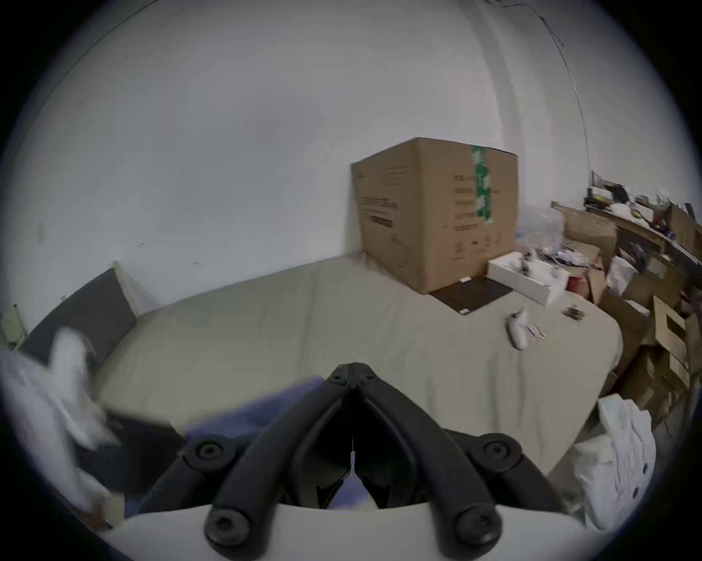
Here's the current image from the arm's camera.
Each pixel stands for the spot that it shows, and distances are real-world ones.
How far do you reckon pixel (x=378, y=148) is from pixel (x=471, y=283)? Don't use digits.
eighty-five centimetres
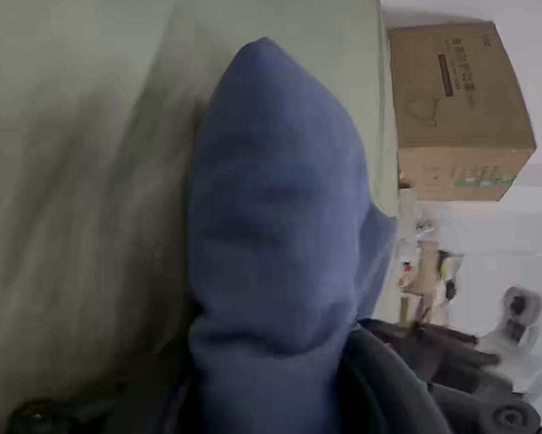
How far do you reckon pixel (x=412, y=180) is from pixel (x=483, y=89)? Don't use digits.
forty-four centimetres
